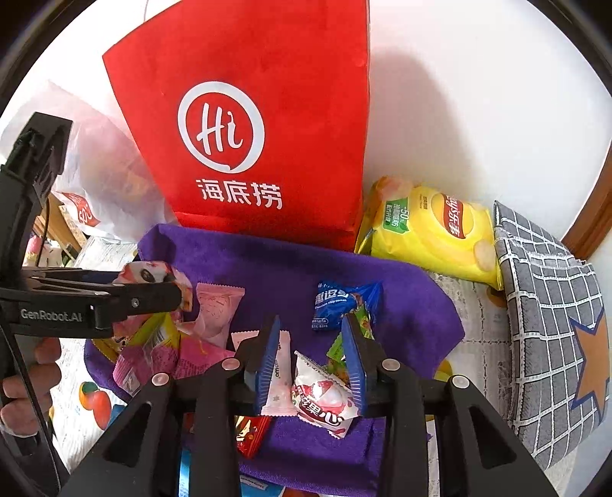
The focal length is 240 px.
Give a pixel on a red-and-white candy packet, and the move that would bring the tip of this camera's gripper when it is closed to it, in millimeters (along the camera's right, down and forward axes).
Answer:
(325, 401), offset (9, 56, 3)

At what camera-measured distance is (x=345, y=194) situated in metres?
0.173

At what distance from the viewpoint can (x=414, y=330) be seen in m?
0.181

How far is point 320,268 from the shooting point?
230 millimetres

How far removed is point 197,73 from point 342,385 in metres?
0.234

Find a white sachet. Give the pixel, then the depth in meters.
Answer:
[281,379], 0.170 meters

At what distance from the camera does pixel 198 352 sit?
0.155 metres

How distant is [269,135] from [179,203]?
0.511 ft

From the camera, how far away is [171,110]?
0.138 m

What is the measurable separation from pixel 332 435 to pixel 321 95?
0.243m

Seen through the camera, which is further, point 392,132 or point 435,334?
point 392,132

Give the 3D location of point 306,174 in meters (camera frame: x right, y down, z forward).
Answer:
(-0.003, -0.064, 0.167)

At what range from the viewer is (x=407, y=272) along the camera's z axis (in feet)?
0.672

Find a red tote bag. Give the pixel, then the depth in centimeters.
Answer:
[260,145], 15.5 centimeters

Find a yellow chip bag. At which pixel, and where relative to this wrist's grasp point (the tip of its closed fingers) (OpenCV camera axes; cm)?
[428, 233], offset (12.0, -6.3, 9.0)

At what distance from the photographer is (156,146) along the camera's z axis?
6.79 inches

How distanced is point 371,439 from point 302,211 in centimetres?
20.0

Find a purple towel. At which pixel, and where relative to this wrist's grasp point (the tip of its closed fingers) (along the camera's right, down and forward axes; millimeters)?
(402, 298), offset (82, -1, 72)

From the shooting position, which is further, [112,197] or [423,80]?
[112,197]

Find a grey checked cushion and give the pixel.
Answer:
[551, 317]

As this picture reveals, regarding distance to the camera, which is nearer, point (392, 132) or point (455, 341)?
point (455, 341)

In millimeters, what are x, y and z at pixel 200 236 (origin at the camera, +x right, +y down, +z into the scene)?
(-128, -27, 251)

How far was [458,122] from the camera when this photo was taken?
20.4 cm
